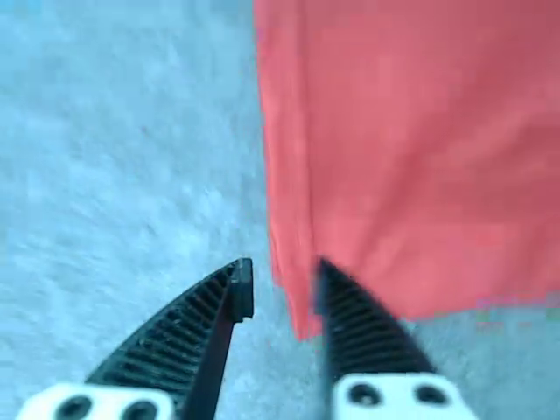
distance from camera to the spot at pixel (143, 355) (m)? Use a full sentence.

The range from the camera to the spot at pixel (143, 355) is 0.086 meters.

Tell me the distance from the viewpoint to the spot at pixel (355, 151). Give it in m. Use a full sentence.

In camera coordinates, the spot at pixel (355, 151) has a depth of 0.168 meters.

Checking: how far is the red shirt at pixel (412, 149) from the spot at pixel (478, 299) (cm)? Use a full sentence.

Measured point to point, the red shirt at pixel (412, 149) and the spot at pixel (478, 299) are 8.0 centimeters apart.

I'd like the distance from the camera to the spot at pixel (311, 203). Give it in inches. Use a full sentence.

The range from the camera to the spot at pixel (311, 203) is 6.9 inches.

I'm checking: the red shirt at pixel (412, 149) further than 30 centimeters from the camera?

no

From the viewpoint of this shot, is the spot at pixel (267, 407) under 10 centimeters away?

no

